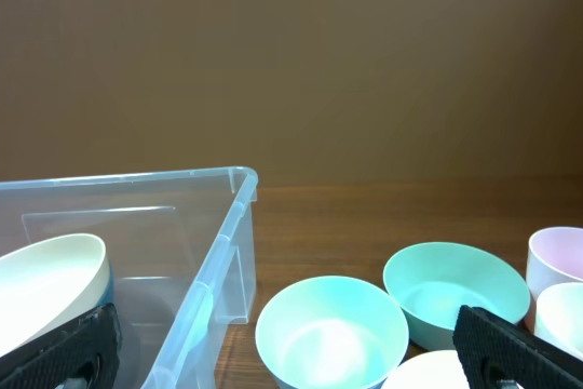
Which way should I jog the tool to line it up with the pink cup at (574, 254), left or right?

Right

Which way should I jog the tool to line it up with the pale cyan bowl at (445, 276), left or right?

Right

Which way should I jog the tool to line it up with the light blue bowl at (333, 327), left or right?

Right

What's the z-distance of the light blue bowl at (333, 327) from the camera? No need to be exact.

About 33 centimetres

Q: Based on the wrist camera image, which vertical direction must the end effector shift to point directly at the light blue bowl at (333, 327)?

Down

Along the gripper's forward direction, how far do the fingertips have left to the pink cup at (574, 254)? No need to be exact.

About 19 centimetres

